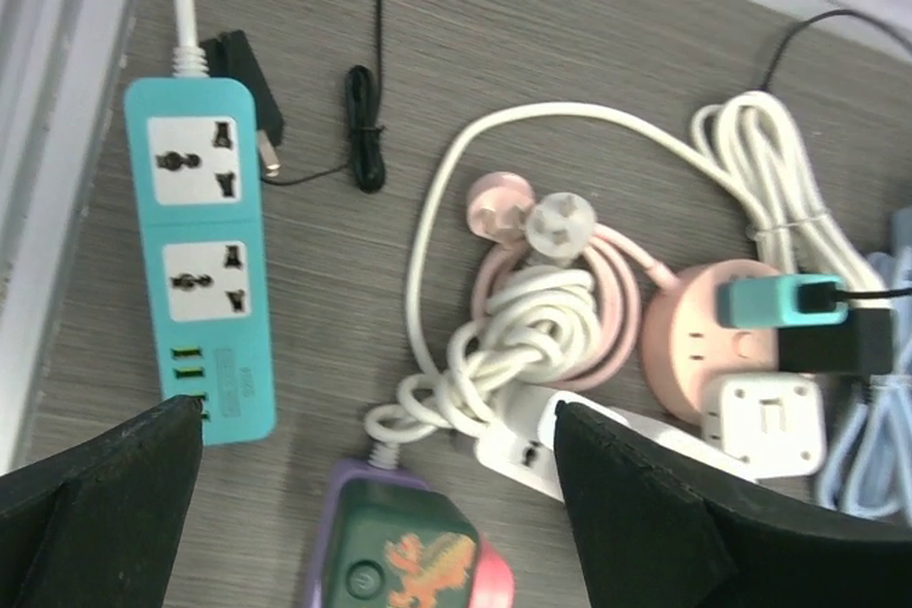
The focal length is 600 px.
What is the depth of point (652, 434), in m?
0.262
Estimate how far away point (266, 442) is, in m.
0.312
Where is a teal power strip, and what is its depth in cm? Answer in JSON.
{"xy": [188, 114], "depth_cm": 23.2}
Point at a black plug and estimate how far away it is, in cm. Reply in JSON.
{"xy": [233, 63], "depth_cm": 27.8}
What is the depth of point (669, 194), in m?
0.368
